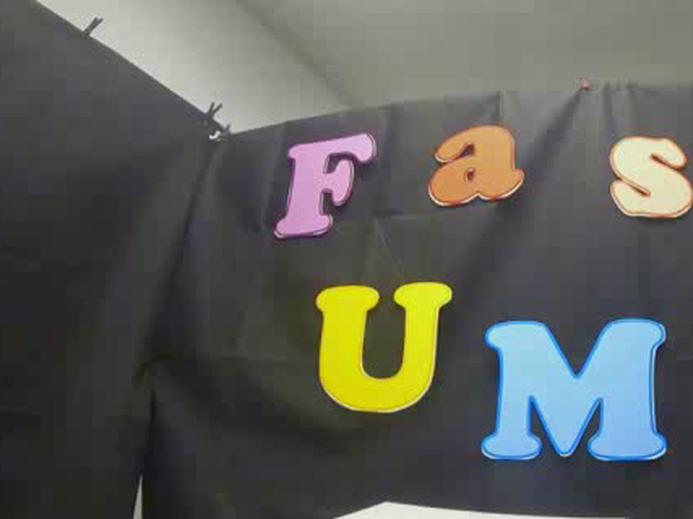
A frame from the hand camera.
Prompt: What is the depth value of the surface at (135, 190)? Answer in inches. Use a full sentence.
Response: Relative to the camera, the surface at (135, 190) sits at a depth of 53.9 inches.

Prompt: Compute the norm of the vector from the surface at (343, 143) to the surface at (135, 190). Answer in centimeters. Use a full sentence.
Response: The distance of the surface at (343, 143) from the surface at (135, 190) is about 57.9 centimeters.

